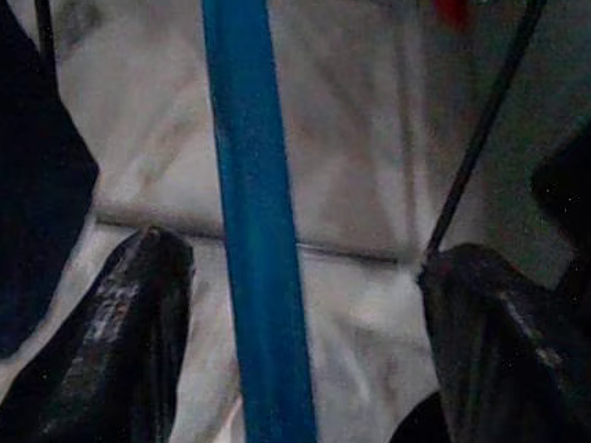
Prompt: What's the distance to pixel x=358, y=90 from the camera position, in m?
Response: 0.995

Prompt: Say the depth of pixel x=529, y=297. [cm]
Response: 7.6

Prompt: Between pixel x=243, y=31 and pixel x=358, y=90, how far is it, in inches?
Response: 37.6

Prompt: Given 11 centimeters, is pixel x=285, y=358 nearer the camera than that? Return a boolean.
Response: True

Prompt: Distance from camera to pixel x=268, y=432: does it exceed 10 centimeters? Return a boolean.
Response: False

